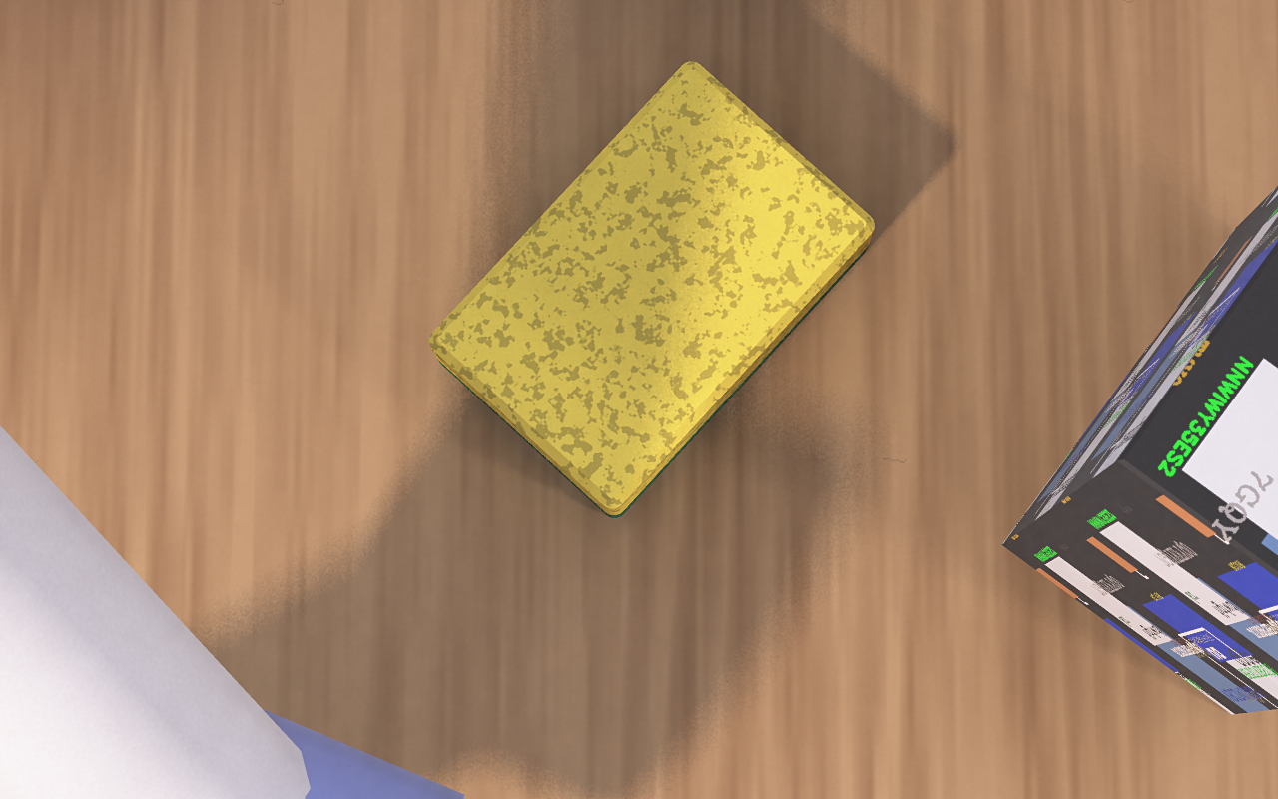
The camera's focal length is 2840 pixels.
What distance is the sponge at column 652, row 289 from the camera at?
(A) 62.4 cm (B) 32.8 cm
A
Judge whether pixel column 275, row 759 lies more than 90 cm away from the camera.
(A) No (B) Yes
A
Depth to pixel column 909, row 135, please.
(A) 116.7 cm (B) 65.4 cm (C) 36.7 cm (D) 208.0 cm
B
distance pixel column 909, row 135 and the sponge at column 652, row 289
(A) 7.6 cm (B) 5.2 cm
A
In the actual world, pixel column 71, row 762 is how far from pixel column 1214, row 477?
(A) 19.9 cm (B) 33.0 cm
A
